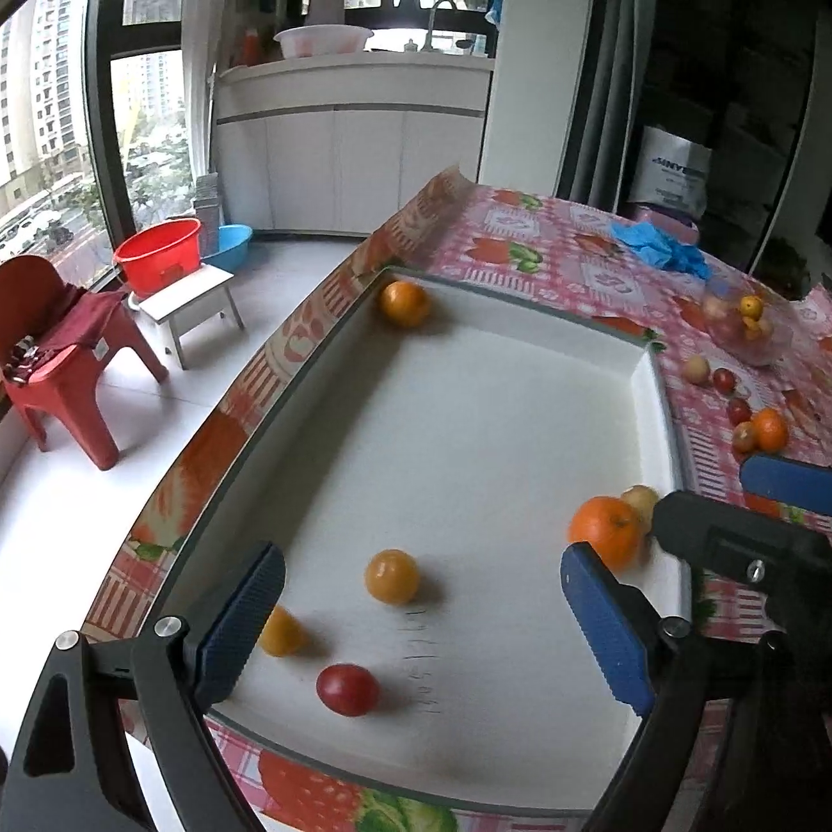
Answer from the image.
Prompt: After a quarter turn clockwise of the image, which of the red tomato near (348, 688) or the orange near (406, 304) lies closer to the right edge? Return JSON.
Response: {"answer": "the orange"}

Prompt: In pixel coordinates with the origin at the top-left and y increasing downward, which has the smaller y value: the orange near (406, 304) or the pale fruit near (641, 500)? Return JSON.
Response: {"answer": "the orange"}

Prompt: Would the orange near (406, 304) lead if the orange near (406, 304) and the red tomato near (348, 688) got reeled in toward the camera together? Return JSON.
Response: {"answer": "no"}

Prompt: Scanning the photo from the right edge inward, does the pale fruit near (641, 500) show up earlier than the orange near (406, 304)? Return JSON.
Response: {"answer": "yes"}

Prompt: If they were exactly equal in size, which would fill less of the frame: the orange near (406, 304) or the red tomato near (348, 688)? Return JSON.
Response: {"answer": "the orange"}

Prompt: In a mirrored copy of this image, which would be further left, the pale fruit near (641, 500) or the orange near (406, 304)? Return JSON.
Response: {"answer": "the pale fruit"}

